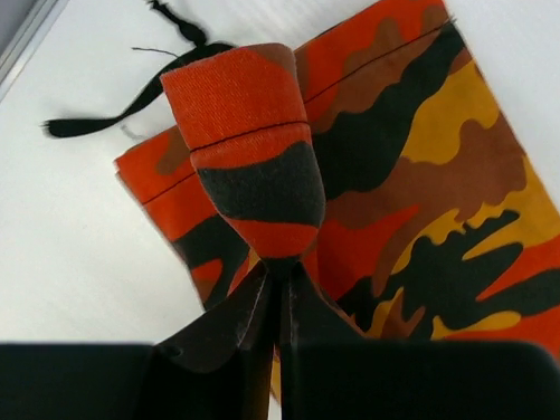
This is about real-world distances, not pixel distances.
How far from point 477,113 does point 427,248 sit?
0.244 feet

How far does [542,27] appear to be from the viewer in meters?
0.203

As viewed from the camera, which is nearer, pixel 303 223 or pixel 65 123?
pixel 303 223

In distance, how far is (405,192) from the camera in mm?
227

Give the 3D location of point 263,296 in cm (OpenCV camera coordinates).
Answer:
(-0.4, 2.1, 10.7)

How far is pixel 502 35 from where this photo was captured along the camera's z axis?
0.675ft

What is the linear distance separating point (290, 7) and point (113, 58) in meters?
0.092

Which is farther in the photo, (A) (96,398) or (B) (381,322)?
(B) (381,322)

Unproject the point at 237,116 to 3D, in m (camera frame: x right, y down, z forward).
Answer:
(-0.011, -0.024, 0.114)

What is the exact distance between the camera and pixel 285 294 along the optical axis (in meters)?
0.110

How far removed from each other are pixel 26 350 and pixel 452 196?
221 mm

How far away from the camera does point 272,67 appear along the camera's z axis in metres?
0.114

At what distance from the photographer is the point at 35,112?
0.235 meters

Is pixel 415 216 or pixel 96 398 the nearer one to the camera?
pixel 96 398

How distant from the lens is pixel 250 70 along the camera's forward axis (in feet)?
0.369

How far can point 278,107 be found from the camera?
116 mm

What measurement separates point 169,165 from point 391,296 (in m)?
0.142
